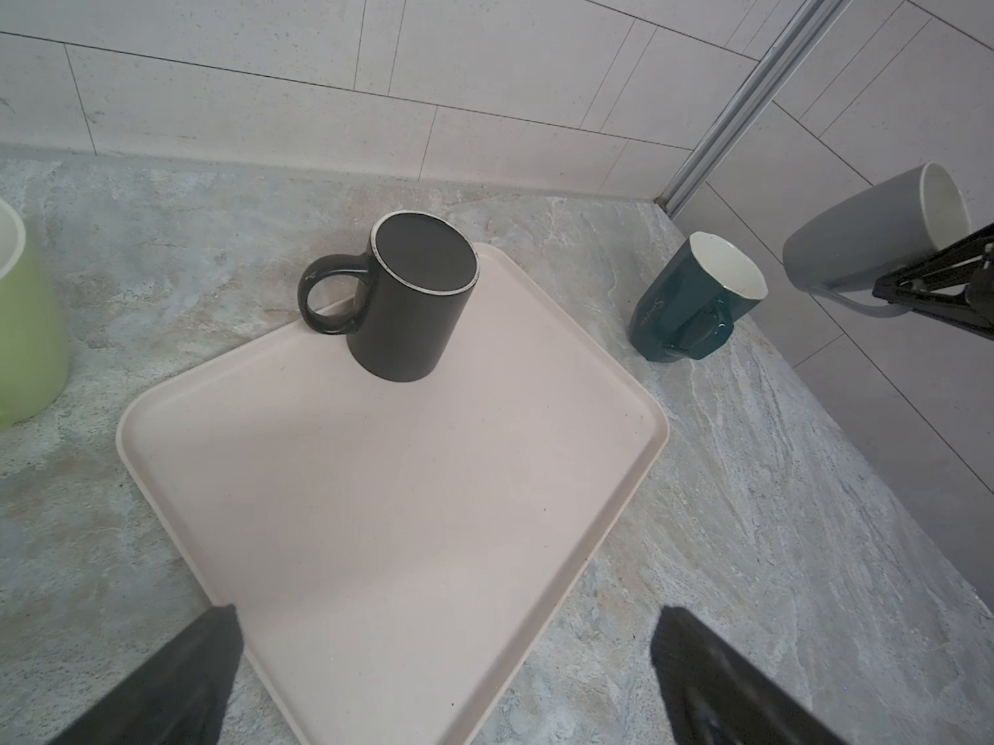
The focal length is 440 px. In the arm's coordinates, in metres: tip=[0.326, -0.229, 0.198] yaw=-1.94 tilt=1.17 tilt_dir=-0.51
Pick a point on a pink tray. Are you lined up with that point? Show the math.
Pink tray: pixel (395, 519)
Where the gripper would land if lowered straight down: (331, 708)
Offset right in the picture ≈ 0.027 m
Offset up in the picture ≈ 0.098 m
Picture right, in the arm's axes = (cos(yaw), sin(yaw)) = (cos(-1.94), sin(-1.94)) = (-0.361, -0.933)
Picture up, in the arm's axes = (-sin(yaw), cos(yaw)) = (0.933, -0.361)
Move = offset right * picture right + offset up * picture up = 0.027 * (-0.361, -0.933) + 0.098 * (0.933, -0.361) = (0.082, -0.061) m
Target = tip + move = (0.326, -0.229) + (0.082, -0.061) = (0.408, -0.290) m
Distance to move = sqrt(0.082^2 + (-0.061)^2) = 0.102 m
Lined up (within 0.02 m)? 0.102 >= 0.02, so no
